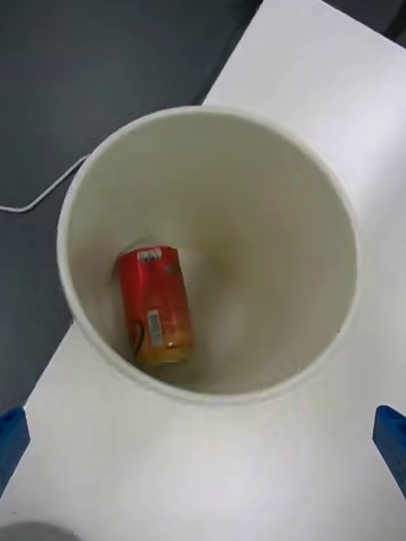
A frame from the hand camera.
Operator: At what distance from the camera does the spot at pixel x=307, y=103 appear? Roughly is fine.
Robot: Approximately 67 centimetres.
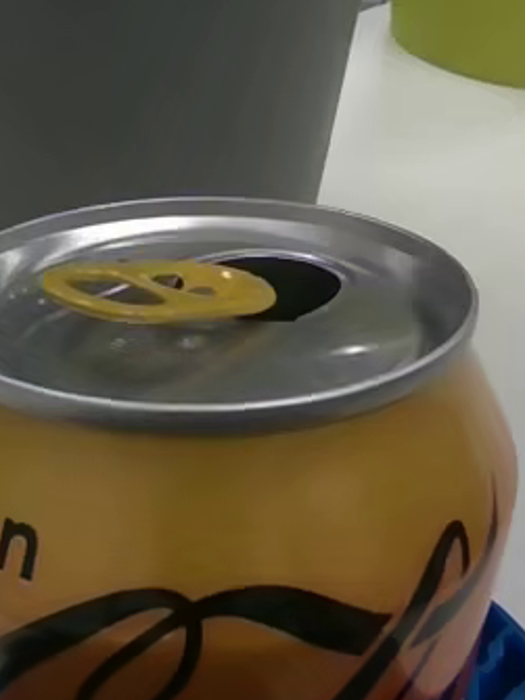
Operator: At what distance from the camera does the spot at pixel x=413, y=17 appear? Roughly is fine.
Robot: Approximately 46 centimetres.
